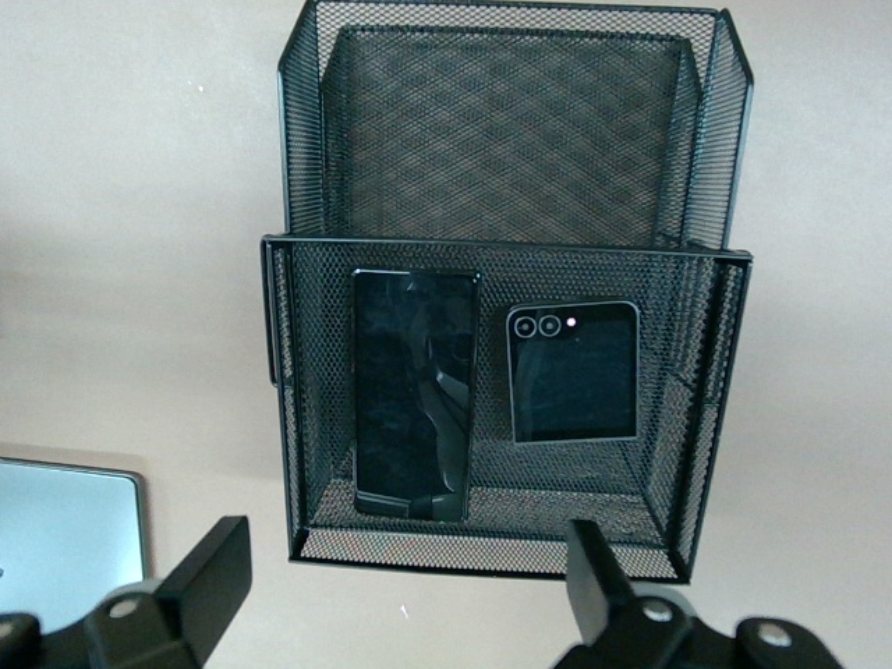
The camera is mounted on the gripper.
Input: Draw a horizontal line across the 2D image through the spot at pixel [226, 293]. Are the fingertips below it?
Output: Yes.
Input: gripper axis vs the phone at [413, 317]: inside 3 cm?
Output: No
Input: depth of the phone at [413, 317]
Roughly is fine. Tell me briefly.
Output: The depth is 30 cm.
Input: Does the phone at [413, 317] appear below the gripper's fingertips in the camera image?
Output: No.
